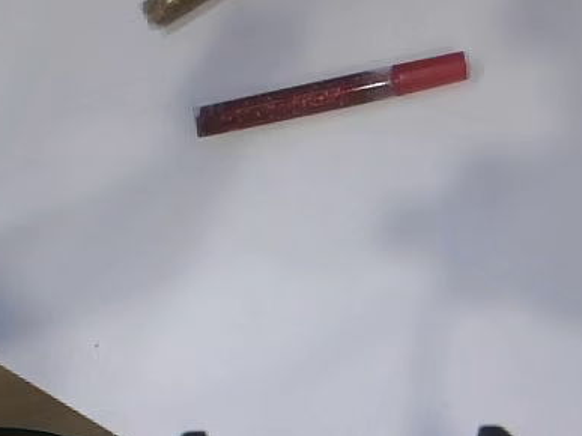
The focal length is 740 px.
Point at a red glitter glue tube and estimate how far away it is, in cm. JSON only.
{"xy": [405, 78], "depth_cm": 33.4}
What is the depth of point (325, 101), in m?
0.345
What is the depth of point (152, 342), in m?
0.366
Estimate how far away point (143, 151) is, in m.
0.374
